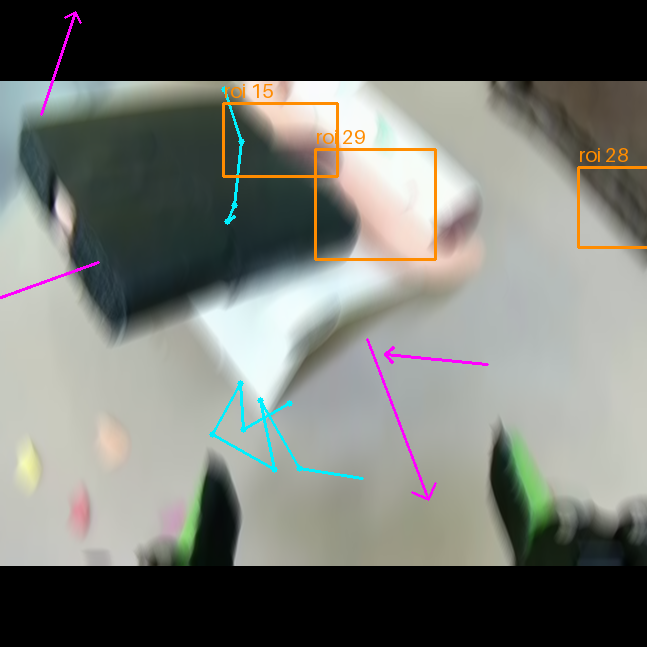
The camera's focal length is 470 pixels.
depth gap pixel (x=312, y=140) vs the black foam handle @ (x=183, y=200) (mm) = 54
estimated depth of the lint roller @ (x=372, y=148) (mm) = 186
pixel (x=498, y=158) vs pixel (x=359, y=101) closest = pixel (x=359, y=101)
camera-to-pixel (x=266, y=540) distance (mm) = 236
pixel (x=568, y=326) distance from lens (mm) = 224
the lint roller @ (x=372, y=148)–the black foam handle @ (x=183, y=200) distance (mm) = 93
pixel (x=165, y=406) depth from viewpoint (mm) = 256
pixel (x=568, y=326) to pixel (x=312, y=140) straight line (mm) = 158
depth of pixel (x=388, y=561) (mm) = 223
